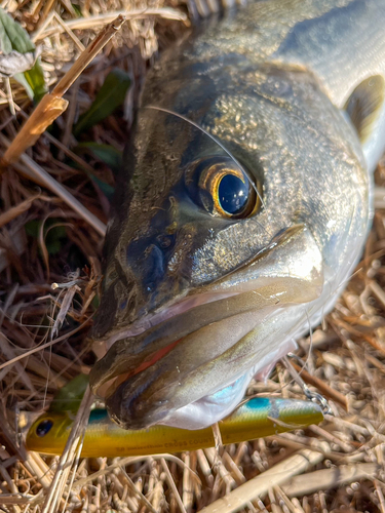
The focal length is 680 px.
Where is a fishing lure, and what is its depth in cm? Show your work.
Pixel: (168, 436)
Opposite edges: (27, 442), (322, 418)
Size in pixels = sqrt((322 - 27)**2 + (442 - 418)**2) = 296 px
True size ~ 12.3 cm
Depth = focal length * true size / size in pixels = 680 * 12.3 / 296 = 28.3 cm
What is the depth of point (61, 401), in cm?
30.1
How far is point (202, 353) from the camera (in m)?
0.215
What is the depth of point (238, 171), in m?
0.238
